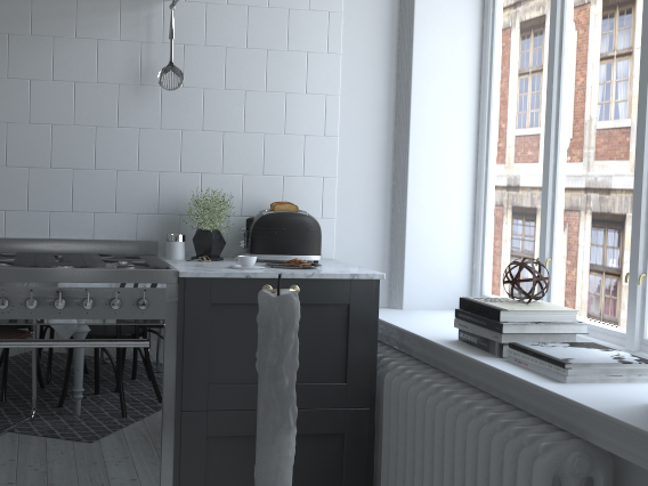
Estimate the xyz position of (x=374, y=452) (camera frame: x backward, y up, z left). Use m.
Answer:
(-3.66, -0.75, -0.18)

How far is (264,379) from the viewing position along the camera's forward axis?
25.3 inches

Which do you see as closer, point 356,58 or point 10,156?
point 10,156

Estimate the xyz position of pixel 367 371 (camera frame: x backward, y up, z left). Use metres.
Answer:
(-3.57, -0.45, -0.15)

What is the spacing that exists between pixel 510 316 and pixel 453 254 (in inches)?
44.3

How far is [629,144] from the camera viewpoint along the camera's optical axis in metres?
3.23

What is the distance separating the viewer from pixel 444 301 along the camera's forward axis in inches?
166

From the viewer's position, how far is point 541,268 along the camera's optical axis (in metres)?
3.68

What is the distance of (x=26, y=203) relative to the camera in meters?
3.80

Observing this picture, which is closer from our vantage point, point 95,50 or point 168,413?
point 168,413

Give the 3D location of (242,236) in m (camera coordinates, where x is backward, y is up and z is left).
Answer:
(-4.05, 0.03, 0.33)

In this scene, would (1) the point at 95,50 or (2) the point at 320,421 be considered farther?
(1) the point at 95,50

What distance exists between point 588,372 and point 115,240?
6.34ft

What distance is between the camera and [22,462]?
10.7 ft

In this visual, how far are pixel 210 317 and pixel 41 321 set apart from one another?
56 centimetres

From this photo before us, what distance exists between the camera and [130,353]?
3.34 metres

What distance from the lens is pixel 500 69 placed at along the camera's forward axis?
411cm

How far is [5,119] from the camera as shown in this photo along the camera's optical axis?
3760 millimetres

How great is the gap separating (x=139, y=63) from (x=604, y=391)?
2.19 meters

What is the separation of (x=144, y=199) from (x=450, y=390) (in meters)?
1.49

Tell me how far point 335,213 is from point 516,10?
1062 millimetres

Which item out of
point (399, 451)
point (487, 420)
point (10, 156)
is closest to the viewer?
point (487, 420)

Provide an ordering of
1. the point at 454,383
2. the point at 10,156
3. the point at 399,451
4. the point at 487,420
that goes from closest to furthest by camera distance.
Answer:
the point at 487,420
the point at 454,383
the point at 399,451
the point at 10,156
